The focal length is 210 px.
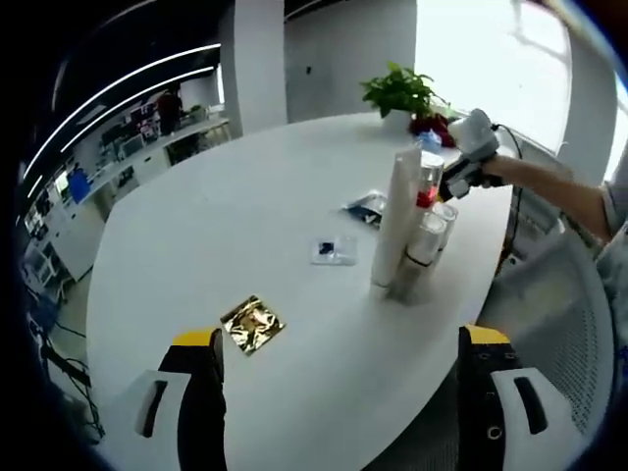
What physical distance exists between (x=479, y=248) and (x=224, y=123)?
2548mm

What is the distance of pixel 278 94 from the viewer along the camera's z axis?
221.6 centimetres

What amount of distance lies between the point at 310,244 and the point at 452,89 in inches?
91.38

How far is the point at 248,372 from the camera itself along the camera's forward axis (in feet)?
0.601

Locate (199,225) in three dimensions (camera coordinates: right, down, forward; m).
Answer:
(-0.286, -0.034, 0.374)

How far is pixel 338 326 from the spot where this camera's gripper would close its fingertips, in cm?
11.7

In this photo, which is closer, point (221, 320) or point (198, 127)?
point (221, 320)

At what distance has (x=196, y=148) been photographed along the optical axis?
7.840 feet

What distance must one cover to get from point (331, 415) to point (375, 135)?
0.940m

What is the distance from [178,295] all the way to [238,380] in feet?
0.560

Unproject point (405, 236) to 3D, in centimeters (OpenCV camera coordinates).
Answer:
(6.6, -0.4, 18.4)

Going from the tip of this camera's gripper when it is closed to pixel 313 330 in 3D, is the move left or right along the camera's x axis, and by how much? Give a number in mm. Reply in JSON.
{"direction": "left", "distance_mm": 22}

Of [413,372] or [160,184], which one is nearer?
[413,372]

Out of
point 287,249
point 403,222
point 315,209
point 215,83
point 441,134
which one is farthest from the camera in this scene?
point 215,83

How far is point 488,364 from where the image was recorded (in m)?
0.060

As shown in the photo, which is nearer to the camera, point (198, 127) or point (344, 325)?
point (344, 325)

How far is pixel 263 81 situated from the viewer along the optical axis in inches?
76.74

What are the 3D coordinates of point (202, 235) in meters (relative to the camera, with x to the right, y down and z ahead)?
(-0.260, -0.013, 0.351)

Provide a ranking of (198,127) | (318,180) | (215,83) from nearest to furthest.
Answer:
(318,180) → (198,127) → (215,83)

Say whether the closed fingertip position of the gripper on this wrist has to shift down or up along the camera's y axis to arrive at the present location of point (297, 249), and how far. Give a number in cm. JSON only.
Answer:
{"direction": "up", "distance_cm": 3.8}

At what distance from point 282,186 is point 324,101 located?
2.764 meters

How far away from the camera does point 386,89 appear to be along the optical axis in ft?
2.478

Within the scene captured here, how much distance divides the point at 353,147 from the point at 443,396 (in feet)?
2.398

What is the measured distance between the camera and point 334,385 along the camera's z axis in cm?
17.8

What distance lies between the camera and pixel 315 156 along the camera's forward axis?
614 mm

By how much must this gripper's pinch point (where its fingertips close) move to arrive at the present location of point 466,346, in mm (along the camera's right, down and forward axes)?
(70, 3, -44)

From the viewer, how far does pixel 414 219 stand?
18.3 centimetres
